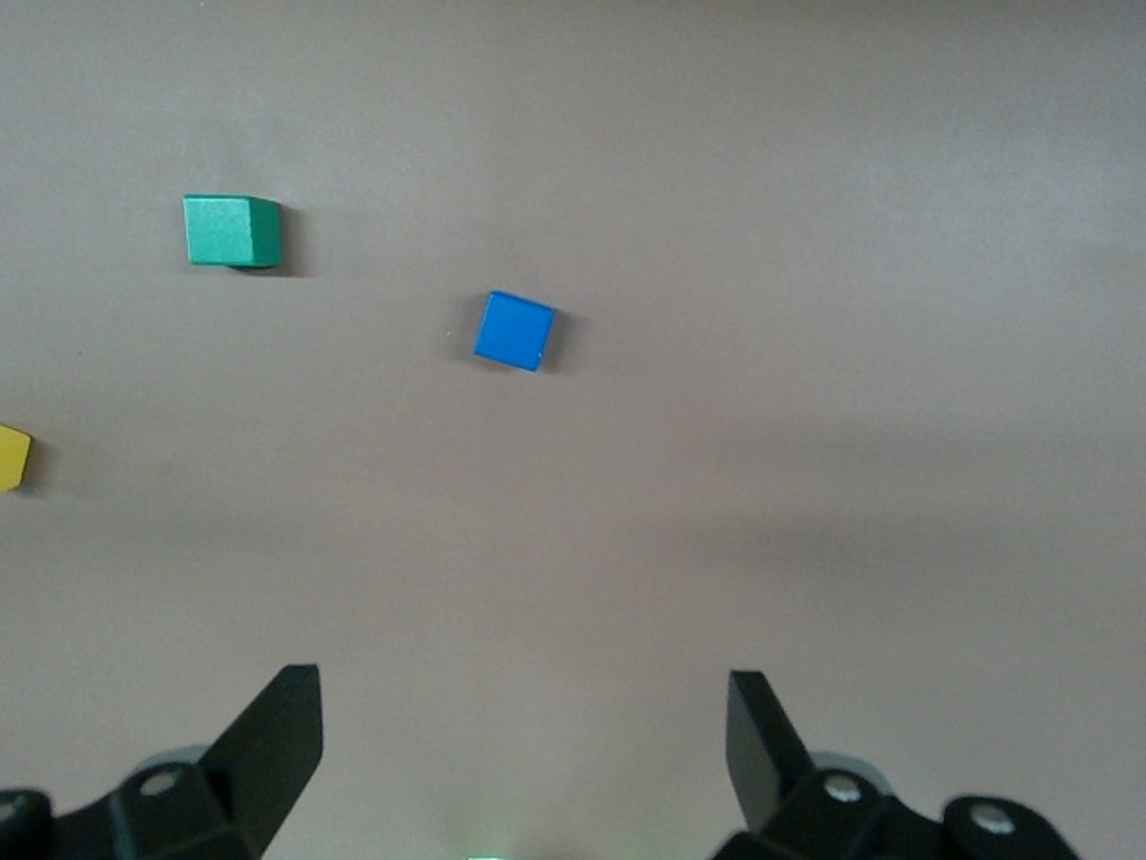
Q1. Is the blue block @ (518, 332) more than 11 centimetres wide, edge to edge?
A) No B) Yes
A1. A) No

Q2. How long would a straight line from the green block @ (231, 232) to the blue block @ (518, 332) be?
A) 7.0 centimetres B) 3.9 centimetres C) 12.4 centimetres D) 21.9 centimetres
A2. D) 21.9 centimetres

